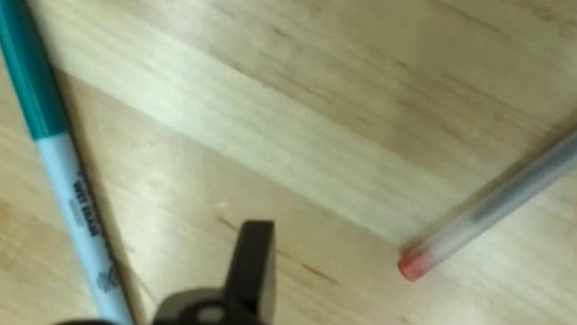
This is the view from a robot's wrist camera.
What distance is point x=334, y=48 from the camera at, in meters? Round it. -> ~0.20 meters
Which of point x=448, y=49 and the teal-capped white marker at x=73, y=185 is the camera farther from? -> the teal-capped white marker at x=73, y=185
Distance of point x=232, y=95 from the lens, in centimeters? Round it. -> ~21 centimeters
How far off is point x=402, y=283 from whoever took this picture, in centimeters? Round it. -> ~21 centimeters
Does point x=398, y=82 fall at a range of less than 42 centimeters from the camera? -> yes
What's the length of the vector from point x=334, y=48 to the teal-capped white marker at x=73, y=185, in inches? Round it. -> ~4 inches
